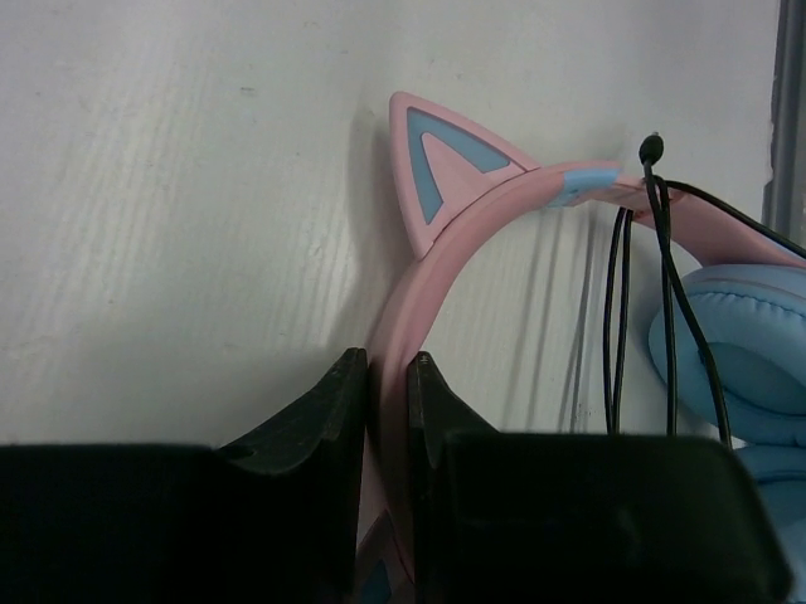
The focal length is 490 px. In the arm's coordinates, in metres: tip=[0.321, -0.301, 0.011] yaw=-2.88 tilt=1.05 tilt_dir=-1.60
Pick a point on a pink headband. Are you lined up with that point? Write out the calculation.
Pink headband: at (469, 208)
Spot straight below the gripper: (373, 362)
Gap right in the image ≈ 0.016 m
Gap up in the image ≈ 0.043 m
Image right, in the arm's axes = (cos(yaw), sin(yaw)) = (cos(-2.88), sin(-2.88)) = (-0.966, -0.259)
Image up, in the arm's axes = (-sin(yaw), cos(yaw)) = (0.259, -0.966)
Move = gap right · image right + gap up · image up = 0.016 · (-0.966, -0.259) + 0.043 · (0.259, -0.966) = (-0.004, -0.046) m
Target = tip + move = (0.321, -0.301) + (-0.004, -0.046) = (0.317, -0.347) m
Distance to move = √((-0.004)² + (-0.046)²) = 0.046 m
Lined up (within 0.02 m)? 0.046 ≥ 0.02, so no
